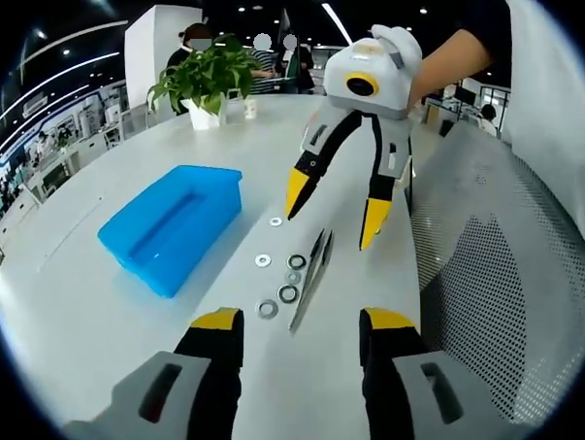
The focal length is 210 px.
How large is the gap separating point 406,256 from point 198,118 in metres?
0.74

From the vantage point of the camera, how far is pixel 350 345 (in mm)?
135

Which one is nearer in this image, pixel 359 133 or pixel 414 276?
pixel 414 276

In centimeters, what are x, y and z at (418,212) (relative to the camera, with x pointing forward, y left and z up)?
(26.8, -19.1, 1.2)

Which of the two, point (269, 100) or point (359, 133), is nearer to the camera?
point (359, 133)

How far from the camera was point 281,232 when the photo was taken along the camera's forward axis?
0.23 meters

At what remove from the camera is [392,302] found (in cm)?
16.0

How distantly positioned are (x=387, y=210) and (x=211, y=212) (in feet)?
0.57

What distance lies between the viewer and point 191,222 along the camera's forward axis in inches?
7.02

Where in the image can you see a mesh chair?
(490, 256)

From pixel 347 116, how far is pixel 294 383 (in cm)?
23.3

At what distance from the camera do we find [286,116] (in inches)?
29.05

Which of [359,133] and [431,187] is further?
[359,133]

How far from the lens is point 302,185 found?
0.19 metres

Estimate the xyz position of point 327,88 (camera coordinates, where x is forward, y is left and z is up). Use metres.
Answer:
(0.156, -0.030, 0.118)

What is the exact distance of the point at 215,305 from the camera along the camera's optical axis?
0.535 feet

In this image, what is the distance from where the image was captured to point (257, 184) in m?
0.32

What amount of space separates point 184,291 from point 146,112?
8.806 ft
